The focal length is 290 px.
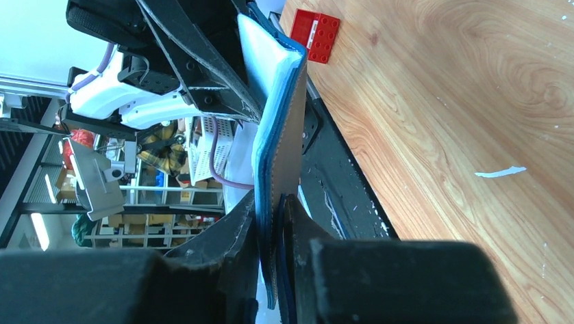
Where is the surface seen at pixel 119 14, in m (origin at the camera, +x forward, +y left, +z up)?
(0.251, 0.145, 0.128)

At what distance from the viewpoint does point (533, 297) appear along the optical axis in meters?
0.184

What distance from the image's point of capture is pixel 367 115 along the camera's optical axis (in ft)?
1.136

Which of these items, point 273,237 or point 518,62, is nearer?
point 273,237

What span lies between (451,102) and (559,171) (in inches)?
3.67

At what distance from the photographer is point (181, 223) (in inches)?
201.01

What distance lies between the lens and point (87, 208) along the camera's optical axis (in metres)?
0.659

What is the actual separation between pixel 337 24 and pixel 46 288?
1.458 feet

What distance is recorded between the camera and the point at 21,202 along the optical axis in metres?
3.745

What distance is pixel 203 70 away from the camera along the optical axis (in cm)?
22.1

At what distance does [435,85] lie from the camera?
0.262 meters

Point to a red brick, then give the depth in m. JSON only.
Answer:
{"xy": [316, 37], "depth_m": 0.415}

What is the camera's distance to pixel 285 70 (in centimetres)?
11.8

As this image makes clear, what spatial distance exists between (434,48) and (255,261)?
0.254 metres

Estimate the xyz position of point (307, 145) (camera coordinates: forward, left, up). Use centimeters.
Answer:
(46.2, -3.2, 2.5)

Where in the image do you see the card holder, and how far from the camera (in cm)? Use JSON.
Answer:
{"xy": [275, 128], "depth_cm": 10.2}

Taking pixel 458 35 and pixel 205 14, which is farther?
pixel 458 35

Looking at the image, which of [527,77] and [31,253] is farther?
[527,77]

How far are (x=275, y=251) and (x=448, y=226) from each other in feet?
0.607
